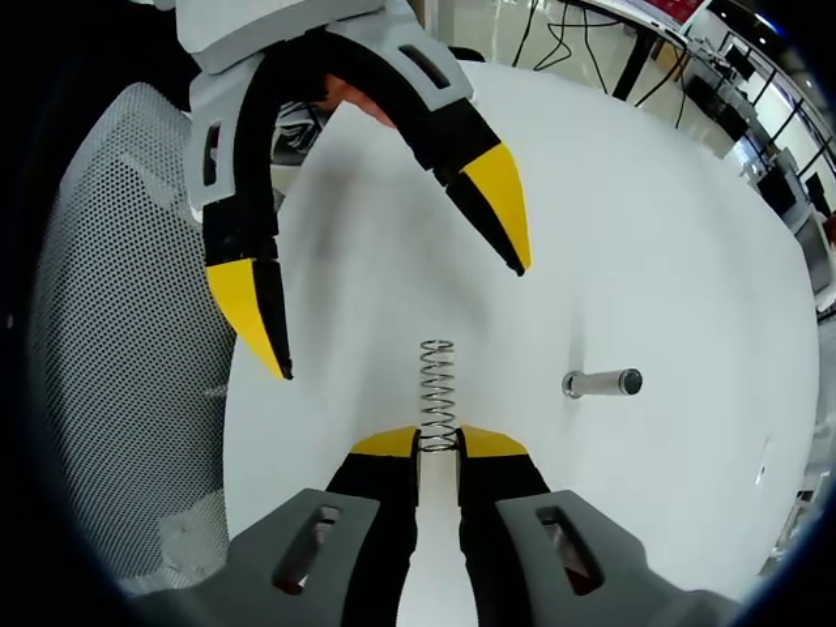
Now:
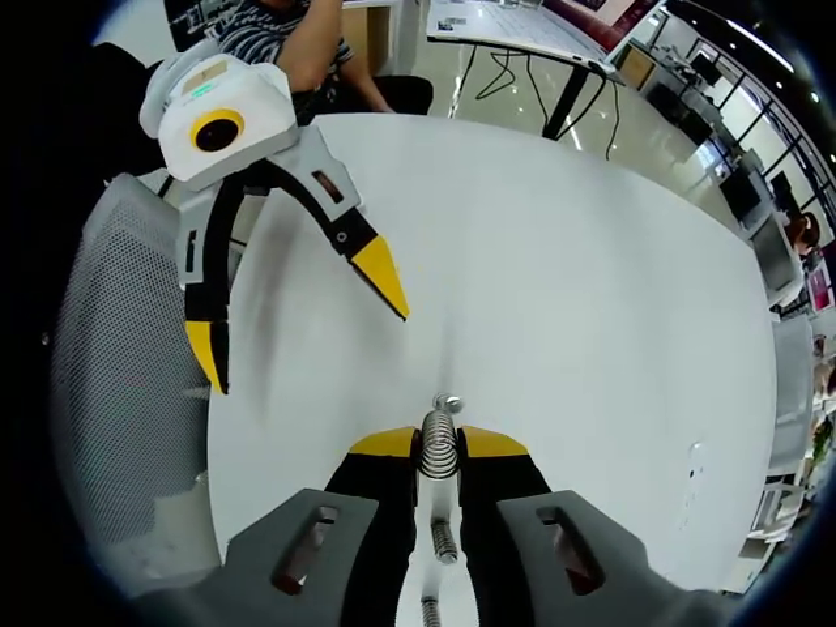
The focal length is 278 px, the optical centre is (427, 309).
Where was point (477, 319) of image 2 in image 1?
[607, 275]
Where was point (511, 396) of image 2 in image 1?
[644, 373]
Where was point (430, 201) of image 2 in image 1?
[532, 140]
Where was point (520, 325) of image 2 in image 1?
[648, 288]
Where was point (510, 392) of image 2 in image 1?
[643, 368]
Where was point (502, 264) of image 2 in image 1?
[621, 216]
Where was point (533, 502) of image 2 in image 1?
on the gripper
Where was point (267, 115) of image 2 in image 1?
out of view
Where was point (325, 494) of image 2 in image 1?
on the gripper
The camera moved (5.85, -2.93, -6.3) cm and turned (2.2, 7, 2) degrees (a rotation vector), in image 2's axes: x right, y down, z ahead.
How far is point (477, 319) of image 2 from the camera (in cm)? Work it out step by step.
Match in image 1: (607, 275)
Lens distortion: too large to triangulate
Depth ≈ 23.8 cm
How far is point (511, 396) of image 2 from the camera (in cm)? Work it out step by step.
Match in image 1: (644, 373)
Lens distortion: too large to triangulate
Depth ≈ 21.8 cm
